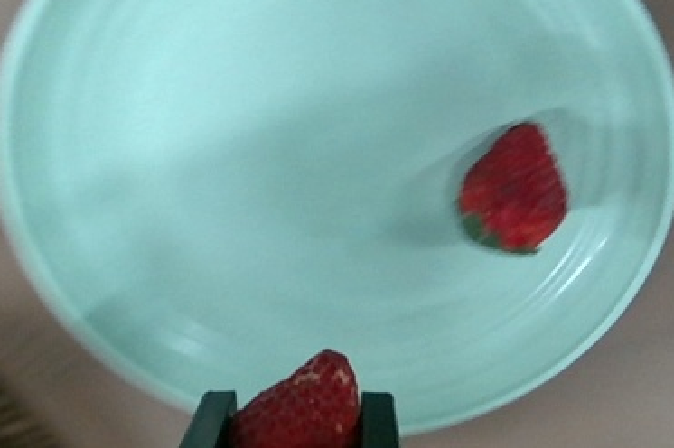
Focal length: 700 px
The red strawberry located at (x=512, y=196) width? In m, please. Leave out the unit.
0.033
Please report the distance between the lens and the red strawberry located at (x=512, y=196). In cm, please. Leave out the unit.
20.3
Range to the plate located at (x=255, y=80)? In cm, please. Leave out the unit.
21.1
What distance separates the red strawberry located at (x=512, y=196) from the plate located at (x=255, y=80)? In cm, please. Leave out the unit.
8.3
